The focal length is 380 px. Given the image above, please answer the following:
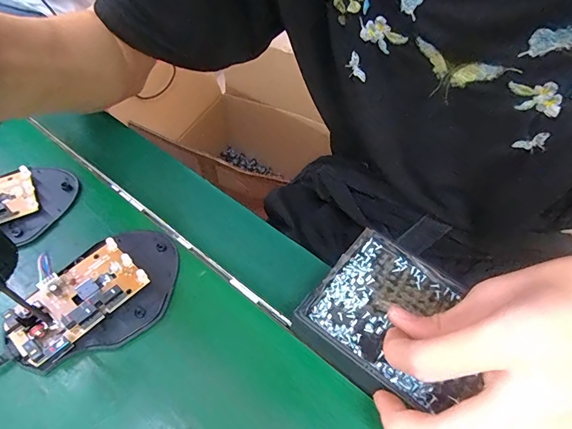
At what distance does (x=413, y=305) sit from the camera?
9.84 inches

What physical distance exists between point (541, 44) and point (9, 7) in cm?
92.4

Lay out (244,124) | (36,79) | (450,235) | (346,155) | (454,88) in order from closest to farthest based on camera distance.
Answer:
(36,79), (454,88), (450,235), (346,155), (244,124)

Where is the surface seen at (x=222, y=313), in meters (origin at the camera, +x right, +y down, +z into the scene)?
(-0.042, 0.066, 0.252)

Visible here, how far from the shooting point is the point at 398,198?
384 millimetres

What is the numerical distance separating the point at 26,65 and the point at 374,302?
0.791 ft

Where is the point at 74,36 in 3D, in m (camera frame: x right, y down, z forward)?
(-0.147, -0.123, 0.259)

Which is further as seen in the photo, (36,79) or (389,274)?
(389,274)

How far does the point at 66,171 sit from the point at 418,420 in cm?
30.9

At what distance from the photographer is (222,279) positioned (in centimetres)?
26.6

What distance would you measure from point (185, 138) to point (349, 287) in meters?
0.86

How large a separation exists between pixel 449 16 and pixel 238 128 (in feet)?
3.40

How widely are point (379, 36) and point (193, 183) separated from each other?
0.18m

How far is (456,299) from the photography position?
0.25m

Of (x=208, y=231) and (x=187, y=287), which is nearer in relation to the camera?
(x=187, y=287)

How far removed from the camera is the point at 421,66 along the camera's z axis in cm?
26.9

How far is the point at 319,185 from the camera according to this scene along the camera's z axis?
42.5 centimetres

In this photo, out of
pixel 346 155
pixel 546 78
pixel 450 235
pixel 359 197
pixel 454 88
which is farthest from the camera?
pixel 346 155

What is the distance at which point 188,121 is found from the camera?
101.3 cm

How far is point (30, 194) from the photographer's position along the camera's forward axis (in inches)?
11.14

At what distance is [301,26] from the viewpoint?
30.1 centimetres

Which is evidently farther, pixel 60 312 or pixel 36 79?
pixel 60 312

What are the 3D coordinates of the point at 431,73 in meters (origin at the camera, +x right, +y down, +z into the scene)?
(0.100, -0.097, 0.268)
